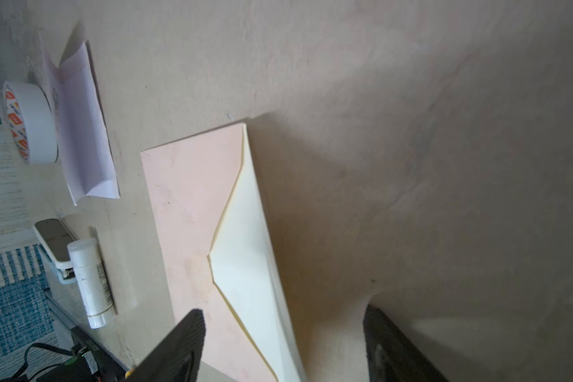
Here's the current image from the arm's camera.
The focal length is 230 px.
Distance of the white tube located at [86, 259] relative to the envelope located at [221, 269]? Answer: It's about 0.212 metres.
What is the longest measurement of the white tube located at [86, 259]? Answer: I make the white tube located at [86, 259] about 0.097 metres.
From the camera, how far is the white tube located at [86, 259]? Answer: Looks like 0.252 metres.
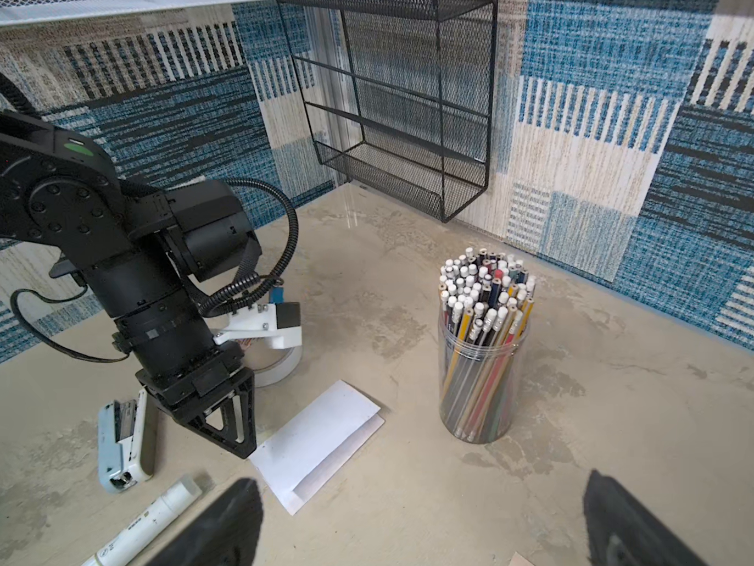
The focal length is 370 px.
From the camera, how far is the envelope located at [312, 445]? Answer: Looks like 0.407 metres.
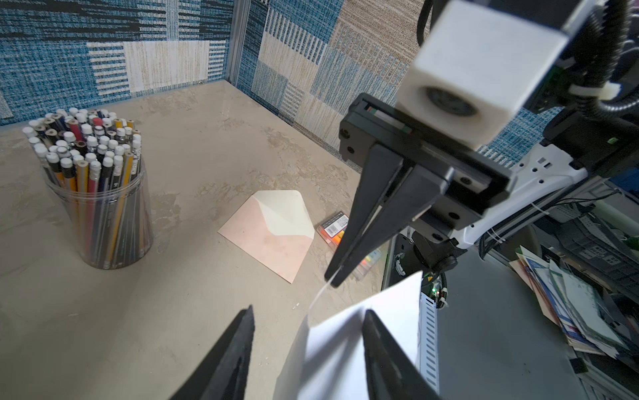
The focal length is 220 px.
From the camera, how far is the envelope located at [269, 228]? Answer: Looks like 0.457 metres.
